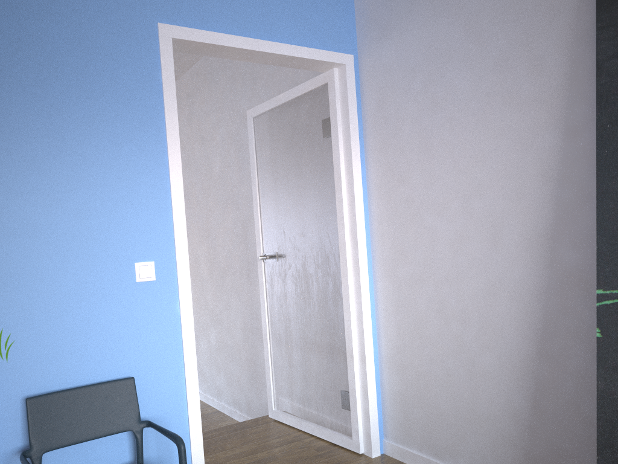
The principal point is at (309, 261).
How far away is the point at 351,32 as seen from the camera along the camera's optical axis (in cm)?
281

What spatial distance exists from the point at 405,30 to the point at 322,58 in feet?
1.42

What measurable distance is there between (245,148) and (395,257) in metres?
1.82

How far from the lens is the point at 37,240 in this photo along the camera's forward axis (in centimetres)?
201

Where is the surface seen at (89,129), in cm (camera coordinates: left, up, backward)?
(87, 52, -211)

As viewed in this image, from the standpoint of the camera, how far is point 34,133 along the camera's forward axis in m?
2.01

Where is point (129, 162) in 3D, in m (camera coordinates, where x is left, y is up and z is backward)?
(0.74, 0.41, -2.19)

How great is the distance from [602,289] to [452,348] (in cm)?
84

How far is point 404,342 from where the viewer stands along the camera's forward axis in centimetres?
270

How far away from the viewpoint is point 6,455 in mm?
1941

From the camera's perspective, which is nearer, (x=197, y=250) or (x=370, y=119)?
(x=370, y=119)

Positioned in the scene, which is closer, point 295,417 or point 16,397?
point 16,397

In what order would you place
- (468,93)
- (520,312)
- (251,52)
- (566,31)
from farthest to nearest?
(251,52)
(468,93)
(520,312)
(566,31)

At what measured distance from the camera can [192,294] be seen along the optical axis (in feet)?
17.2

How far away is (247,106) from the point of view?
13.0 ft

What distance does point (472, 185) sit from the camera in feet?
7.42

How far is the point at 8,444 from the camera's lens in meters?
1.95

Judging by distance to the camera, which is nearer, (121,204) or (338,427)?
(121,204)

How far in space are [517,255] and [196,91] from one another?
355cm

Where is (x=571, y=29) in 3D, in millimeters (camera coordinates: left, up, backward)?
(-908, 803, -1850)

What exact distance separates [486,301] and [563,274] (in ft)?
1.23

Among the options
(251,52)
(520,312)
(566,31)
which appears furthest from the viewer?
(251,52)

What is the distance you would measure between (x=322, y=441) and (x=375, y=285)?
1005mm
